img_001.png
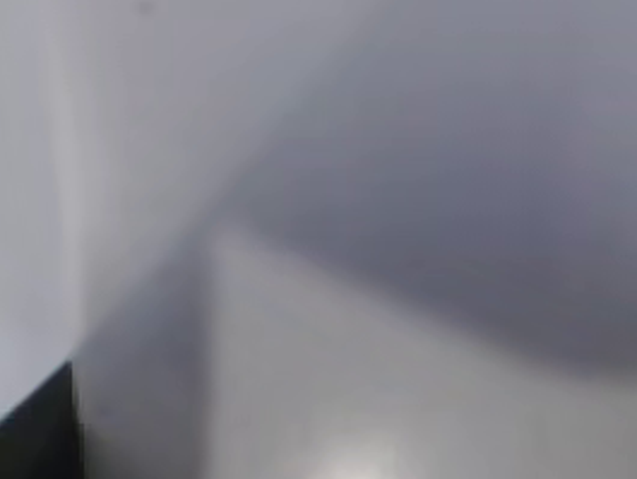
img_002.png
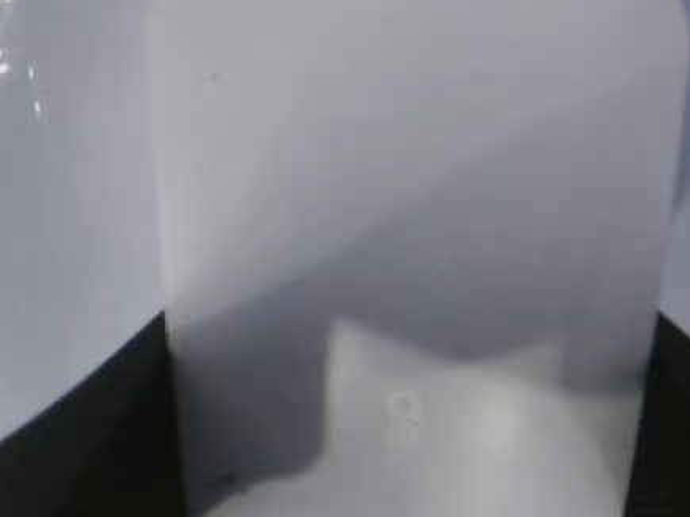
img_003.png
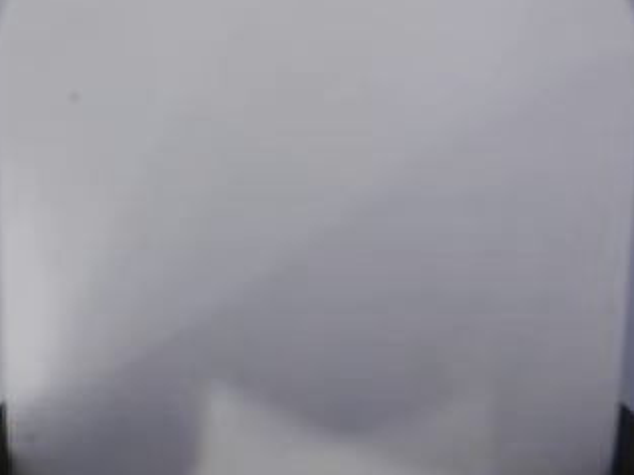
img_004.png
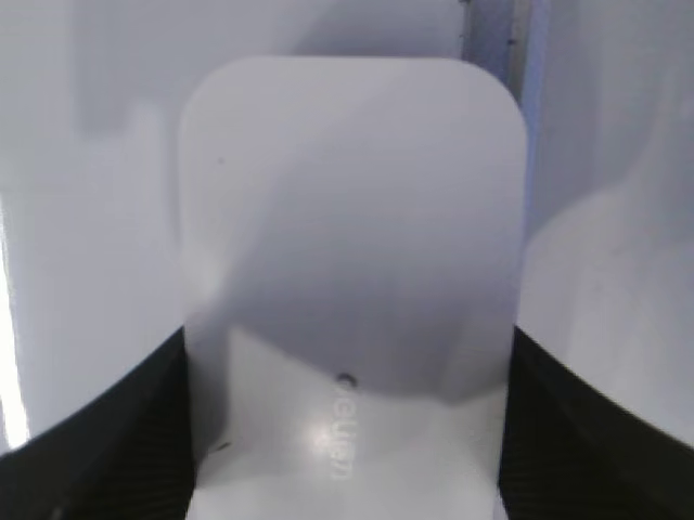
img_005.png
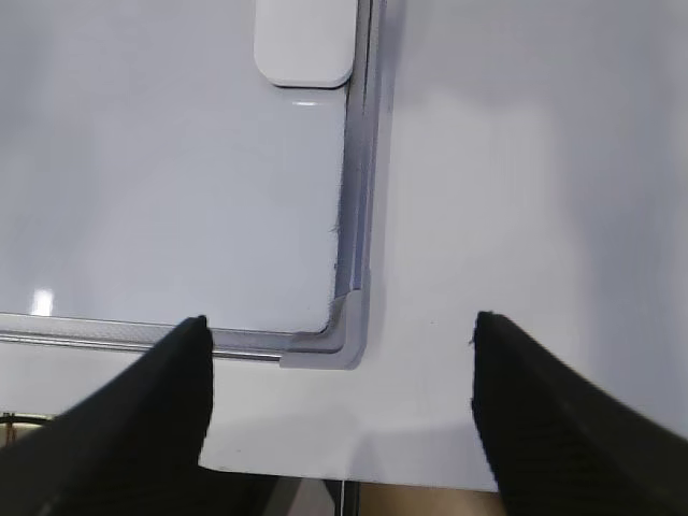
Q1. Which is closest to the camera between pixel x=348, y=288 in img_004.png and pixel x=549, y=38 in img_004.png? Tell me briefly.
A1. Pixel x=348, y=288 in img_004.png, I think.

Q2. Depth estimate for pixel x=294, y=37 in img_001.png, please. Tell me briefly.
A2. 8.8 cm.

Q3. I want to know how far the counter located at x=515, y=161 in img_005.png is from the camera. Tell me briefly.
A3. The camera is 33.4 cm from the counter located at x=515, y=161 in img_005.png.

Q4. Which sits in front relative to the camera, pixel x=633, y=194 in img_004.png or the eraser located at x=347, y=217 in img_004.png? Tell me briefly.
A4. the eraser located at x=347, y=217 in img_004.png

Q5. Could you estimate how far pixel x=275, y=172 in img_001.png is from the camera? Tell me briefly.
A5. Maybe 9.2 cm.

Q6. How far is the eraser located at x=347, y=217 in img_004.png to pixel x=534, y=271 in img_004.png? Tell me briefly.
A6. Close to 6.8 cm.

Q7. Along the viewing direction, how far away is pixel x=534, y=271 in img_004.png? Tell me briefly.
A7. Approximately 13.9 cm.

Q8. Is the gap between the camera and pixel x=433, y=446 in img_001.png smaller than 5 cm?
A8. No

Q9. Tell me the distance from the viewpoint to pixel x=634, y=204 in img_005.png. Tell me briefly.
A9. Around 32.7 cm.

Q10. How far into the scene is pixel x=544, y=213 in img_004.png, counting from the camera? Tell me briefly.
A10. I'd estimate 13.5 cm.

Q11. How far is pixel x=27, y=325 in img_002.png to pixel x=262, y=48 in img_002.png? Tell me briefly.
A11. approx 16.9 cm

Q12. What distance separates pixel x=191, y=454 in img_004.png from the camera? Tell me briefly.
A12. 10.2 cm, roughly.

